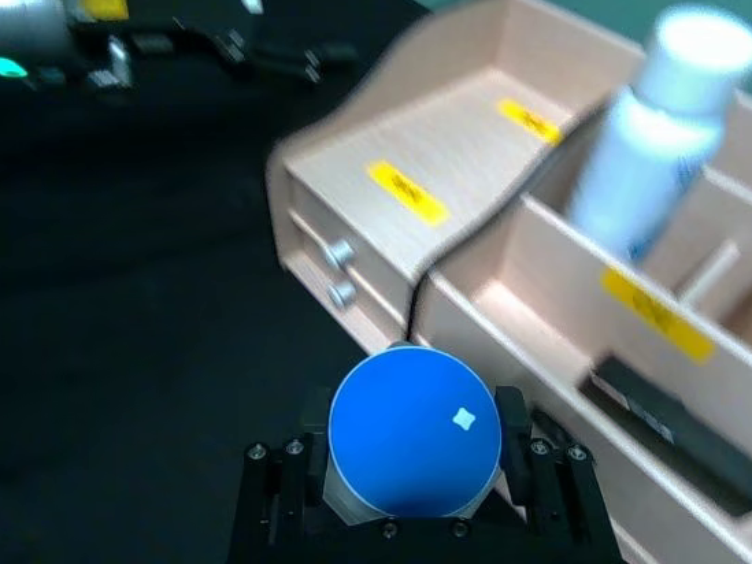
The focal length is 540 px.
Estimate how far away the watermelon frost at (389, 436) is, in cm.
14.9
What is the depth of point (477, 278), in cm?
26.9
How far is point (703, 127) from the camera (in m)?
0.194
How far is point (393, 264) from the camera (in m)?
0.248
